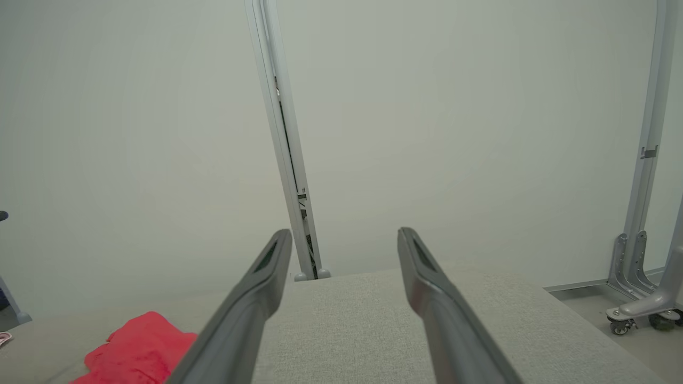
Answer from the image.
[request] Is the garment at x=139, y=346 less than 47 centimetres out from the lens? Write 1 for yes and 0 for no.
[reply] 1
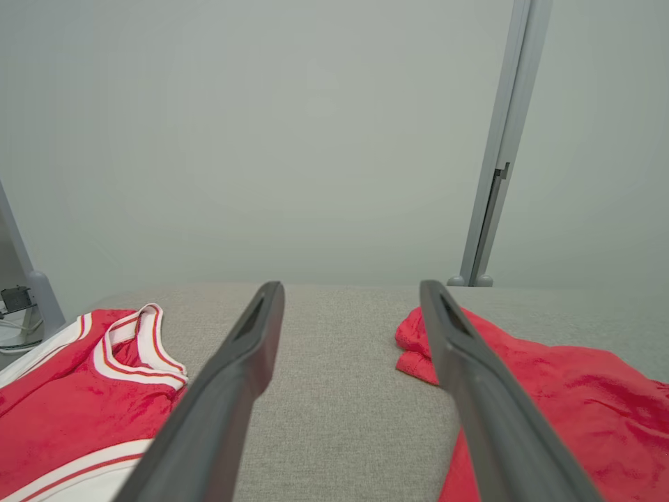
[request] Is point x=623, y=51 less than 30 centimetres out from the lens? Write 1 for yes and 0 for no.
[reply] 0
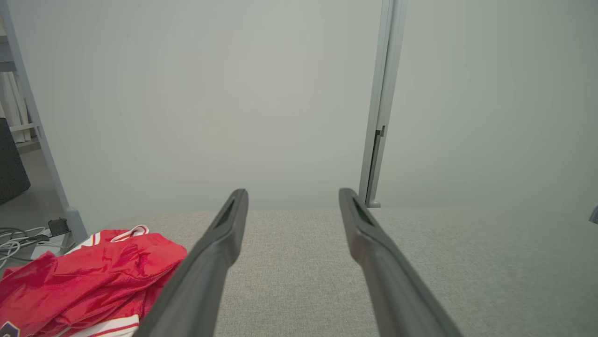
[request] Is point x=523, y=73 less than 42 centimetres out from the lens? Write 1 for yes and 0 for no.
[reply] 0
